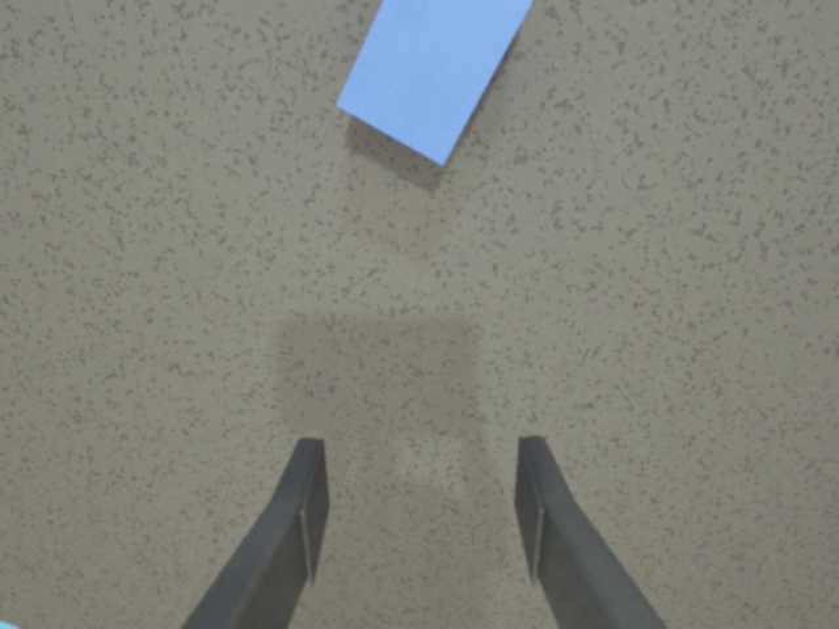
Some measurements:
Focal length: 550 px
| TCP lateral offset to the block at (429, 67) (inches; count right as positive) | +0.1 |
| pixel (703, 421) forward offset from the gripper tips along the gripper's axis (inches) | 5.2 |
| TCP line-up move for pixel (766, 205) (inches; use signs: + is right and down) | +6.3, -1.9 |
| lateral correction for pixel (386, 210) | left |
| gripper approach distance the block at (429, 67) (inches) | 3.4 |
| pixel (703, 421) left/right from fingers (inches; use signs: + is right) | +6.1 |
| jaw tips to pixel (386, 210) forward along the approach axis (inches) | 5.3 |
